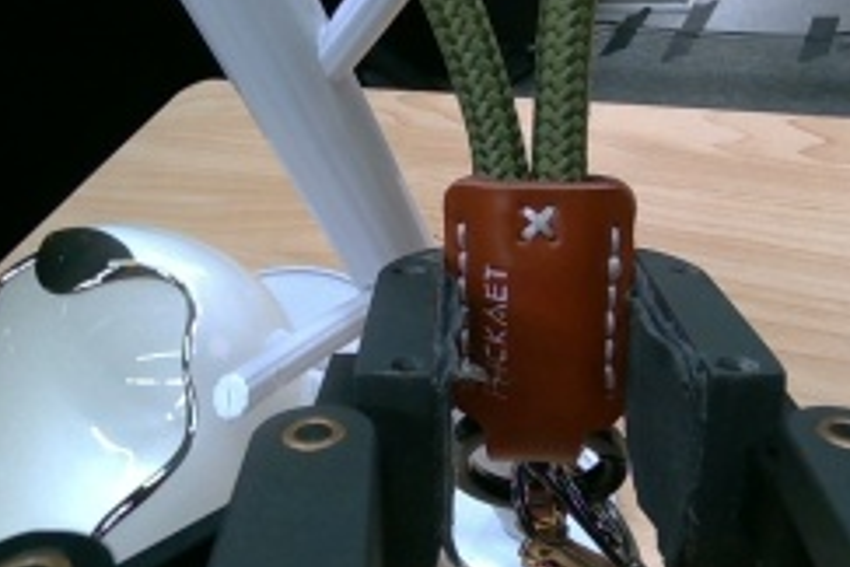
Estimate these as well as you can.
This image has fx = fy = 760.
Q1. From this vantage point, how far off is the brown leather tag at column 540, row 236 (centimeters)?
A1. Approx. 8.6 cm.

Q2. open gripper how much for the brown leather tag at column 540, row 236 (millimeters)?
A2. Approx. 19 mm.

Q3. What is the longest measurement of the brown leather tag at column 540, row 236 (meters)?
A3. Approx. 0.032 m.

